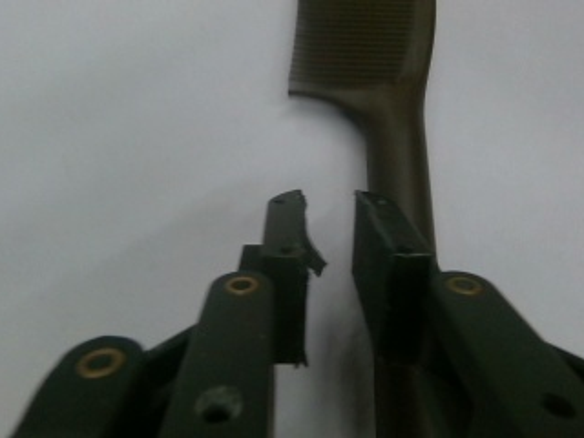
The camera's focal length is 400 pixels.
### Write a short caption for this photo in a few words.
Dark comb beneath a black gripper

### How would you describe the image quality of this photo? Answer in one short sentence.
The photo is somewhat soft and grainy, with dull, even lighting.

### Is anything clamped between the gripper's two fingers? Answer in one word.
No

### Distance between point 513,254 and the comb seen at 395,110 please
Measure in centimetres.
6.6 cm

